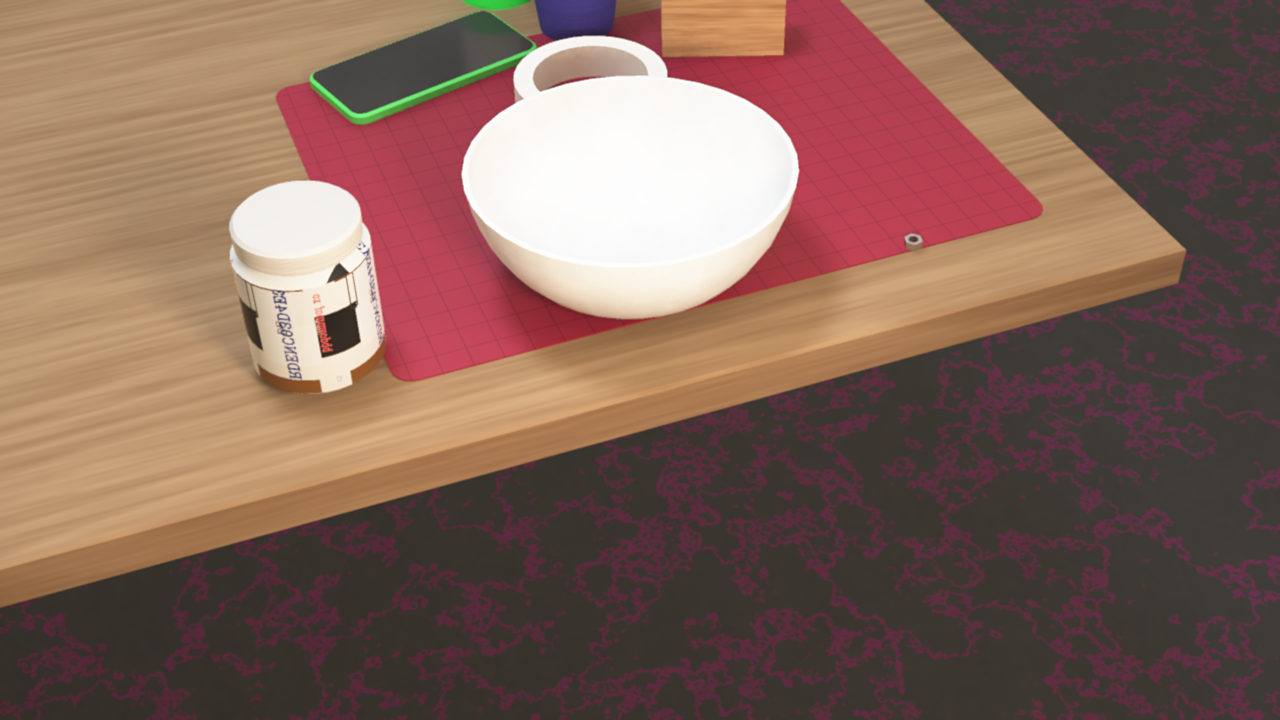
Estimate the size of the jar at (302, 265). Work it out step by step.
True span ~ 11.2 cm
Opposite edges: (289, 182), (324, 392)
Span in the image = sqrt((324 - 289)**2 + (392 - 182)**2) = 213 px
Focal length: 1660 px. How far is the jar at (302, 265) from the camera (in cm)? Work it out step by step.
Distance from the camera = focal length * true span / span in the image = 1660 * 11.2 / 213 = 87.3 cm
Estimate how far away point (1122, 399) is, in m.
2.04
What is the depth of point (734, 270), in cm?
88.2
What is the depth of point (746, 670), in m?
1.74
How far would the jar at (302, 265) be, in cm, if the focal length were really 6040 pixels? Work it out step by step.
Distance from the camera = focal length * true span / span in the image = 6040 * 11.2 / 213 = 317.6 cm
